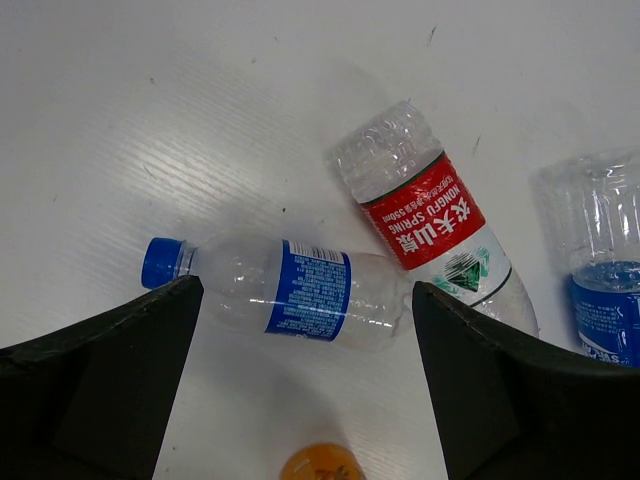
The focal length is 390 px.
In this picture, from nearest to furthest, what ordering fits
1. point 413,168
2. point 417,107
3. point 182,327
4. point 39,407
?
point 39,407 < point 182,327 < point 413,168 < point 417,107

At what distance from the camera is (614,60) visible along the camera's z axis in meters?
0.32

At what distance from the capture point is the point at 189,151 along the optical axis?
24.8 cm

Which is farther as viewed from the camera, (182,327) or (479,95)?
(479,95)

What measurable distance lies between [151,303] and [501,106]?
0.955 ft

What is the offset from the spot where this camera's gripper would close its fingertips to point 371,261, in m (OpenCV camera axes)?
(0.037, -0.006, 0.089)

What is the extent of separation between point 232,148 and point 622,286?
28.7 cm

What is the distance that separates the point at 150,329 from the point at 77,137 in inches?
7.12

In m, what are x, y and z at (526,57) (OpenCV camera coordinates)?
(0.159, -0.144, 0.300)

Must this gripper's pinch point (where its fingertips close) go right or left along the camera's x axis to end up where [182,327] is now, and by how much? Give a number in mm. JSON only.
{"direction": "left", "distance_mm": 41}

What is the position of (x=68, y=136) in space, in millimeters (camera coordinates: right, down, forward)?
(-149, -64, 231)

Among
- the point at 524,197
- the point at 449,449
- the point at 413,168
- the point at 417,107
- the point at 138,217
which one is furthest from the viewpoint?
the point at 524,197

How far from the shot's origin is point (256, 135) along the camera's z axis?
0.841 ft

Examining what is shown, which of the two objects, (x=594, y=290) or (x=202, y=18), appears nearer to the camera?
(x=202, y=18)

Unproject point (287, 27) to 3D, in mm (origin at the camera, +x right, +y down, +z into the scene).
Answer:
(-21, -142, 256)

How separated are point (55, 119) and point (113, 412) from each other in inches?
8.24

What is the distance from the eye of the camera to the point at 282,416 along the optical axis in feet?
0.90

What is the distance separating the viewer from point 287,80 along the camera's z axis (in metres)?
0.26

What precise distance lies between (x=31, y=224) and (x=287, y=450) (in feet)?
0.73

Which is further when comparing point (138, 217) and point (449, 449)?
point (138, 217)

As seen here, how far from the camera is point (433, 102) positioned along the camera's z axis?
284 millimetres

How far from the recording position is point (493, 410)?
81 mm

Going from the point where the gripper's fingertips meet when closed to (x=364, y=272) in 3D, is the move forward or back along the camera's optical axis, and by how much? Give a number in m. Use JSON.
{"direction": "forward", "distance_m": 0.079}

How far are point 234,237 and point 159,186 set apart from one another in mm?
56

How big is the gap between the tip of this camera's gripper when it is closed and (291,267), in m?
0.06

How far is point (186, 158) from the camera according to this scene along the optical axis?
0.812ft

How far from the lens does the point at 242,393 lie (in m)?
0.27
